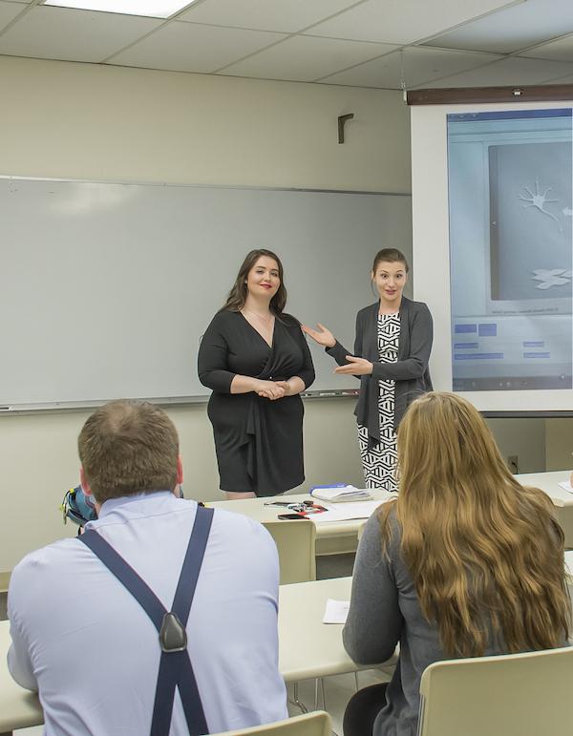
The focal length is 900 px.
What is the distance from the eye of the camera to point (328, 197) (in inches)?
228

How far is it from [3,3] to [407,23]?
77.1 inches

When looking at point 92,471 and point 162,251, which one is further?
point 162,251

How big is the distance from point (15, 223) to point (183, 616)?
387cm

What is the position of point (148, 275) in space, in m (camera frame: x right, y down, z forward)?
(-0.81, -0.54, 5.28)

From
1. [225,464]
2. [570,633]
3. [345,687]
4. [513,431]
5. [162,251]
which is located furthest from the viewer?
[513,431]

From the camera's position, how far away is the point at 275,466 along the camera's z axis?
178 inches

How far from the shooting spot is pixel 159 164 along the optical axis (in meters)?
5.32

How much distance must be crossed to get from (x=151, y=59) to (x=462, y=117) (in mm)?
1777

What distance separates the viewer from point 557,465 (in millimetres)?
5875

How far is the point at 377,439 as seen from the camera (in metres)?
4.71

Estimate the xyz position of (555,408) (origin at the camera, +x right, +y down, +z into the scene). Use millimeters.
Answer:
(1504, 224, 5043)

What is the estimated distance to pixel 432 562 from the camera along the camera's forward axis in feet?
5.91

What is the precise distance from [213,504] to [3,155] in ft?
7.99

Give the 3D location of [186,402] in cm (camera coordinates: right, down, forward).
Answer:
(-60, 21, 542)

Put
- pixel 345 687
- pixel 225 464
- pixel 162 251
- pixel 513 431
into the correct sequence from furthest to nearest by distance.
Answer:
pixel 513 431 > pixel 162 251 > pixel 225 464 > pixel 345 687

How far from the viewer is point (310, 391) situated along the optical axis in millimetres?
5793

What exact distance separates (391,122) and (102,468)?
4.79 m

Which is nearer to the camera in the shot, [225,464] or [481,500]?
[481,500]

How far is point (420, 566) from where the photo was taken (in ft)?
5.95

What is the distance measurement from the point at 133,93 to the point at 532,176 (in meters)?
2.33

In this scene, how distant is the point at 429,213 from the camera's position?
5.07 m
